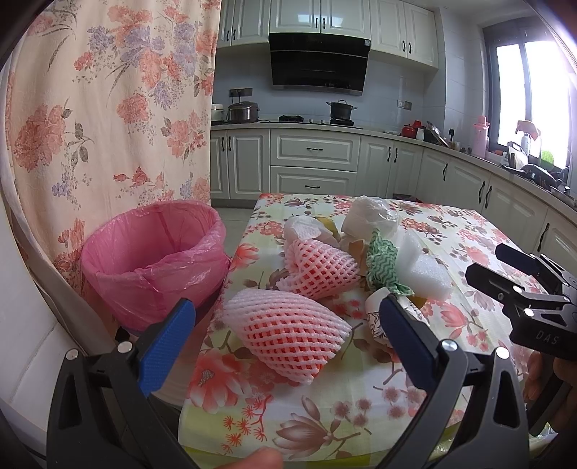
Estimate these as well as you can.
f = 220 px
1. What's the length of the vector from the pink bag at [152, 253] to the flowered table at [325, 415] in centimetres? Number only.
43
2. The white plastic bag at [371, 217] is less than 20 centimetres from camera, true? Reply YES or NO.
NO
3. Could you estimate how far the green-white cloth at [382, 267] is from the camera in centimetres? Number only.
25
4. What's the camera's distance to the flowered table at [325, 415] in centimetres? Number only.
16
